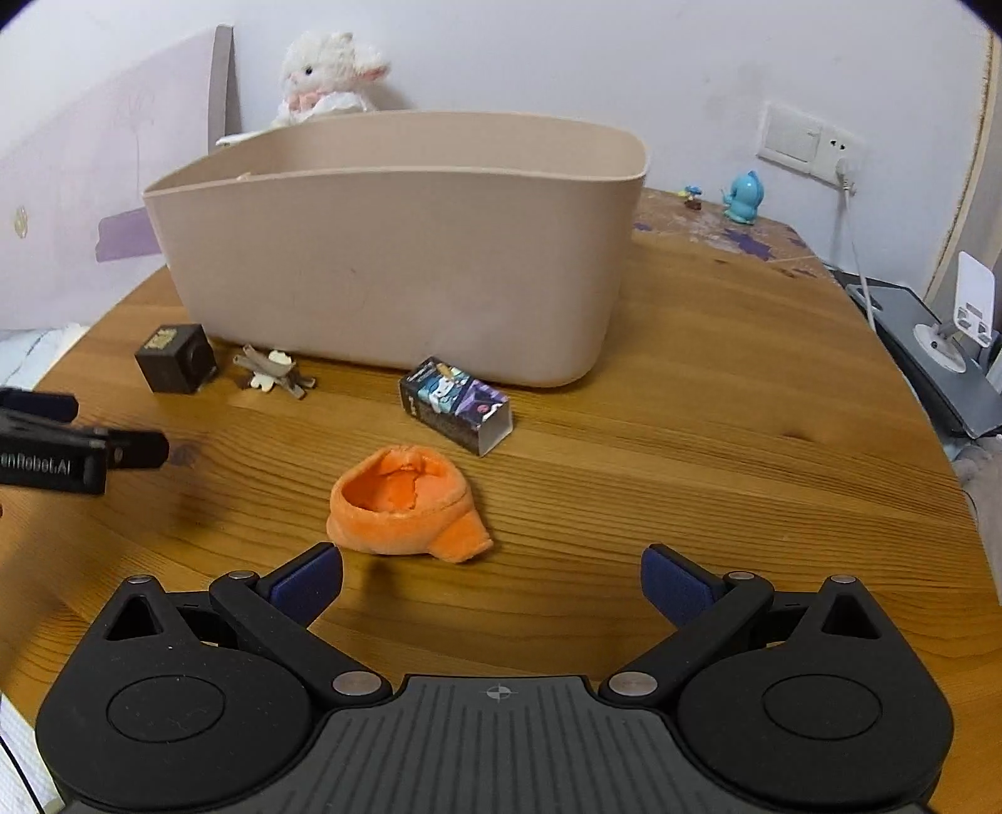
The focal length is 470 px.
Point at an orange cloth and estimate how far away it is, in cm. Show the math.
Position in the image: (419, 496)
Endpoints: (332, 492), (476, 509)
Span in the image = √((476 - 332)² + (509 - 492)²) = 145 px
True span ≈ 5.4 cm
Depth = focal length × true span / span in the image = 470 × 5.4 / 145 = 17.5 cm
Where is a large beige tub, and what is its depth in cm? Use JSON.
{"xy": [374, 238], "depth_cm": 18.2}
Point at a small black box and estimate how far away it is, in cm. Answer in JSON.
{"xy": [175, 360], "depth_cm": 22.1}
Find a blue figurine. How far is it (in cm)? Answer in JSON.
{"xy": [746, 196], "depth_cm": 47.0}
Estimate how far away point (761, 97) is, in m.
0.424
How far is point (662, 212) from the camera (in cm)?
48.5
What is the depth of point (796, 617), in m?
0.077
